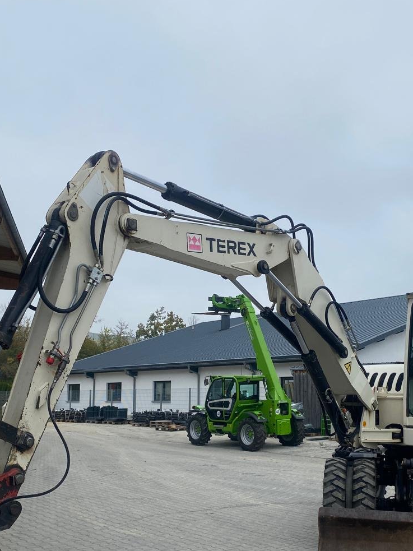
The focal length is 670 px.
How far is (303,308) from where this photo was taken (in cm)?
759

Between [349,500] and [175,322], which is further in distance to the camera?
[175,322]

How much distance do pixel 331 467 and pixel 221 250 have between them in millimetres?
2811

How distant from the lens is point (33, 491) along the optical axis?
1140 cm

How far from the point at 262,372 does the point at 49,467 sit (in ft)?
25.1

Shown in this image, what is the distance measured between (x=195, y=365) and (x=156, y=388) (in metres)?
4.43

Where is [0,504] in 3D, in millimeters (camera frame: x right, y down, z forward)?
(-1365, 1519, 4400)

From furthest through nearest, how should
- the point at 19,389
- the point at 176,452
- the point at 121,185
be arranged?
the point at 176,452 > the point at 121,185 > the point at 19,389

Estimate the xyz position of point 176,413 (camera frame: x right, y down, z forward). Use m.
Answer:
(-1.47, 6.69, 32.05)

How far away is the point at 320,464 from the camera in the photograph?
16.0 m

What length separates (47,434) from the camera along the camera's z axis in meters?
26.0

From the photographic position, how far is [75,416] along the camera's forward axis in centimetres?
3910

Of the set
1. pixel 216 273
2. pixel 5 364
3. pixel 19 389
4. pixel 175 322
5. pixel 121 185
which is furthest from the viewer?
pixel 175 322

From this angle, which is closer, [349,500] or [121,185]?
[121,185]

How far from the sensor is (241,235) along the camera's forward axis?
6954mm

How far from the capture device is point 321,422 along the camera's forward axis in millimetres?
24889

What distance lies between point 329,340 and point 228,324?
2965cm

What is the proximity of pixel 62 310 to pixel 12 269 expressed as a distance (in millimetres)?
12897

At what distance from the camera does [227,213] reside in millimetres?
6799

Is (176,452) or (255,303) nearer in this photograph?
(255,303)

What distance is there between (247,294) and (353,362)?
6.14 ft

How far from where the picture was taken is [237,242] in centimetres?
687

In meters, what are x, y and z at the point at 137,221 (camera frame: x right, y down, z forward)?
(-0.57, -0.45, 5.68)
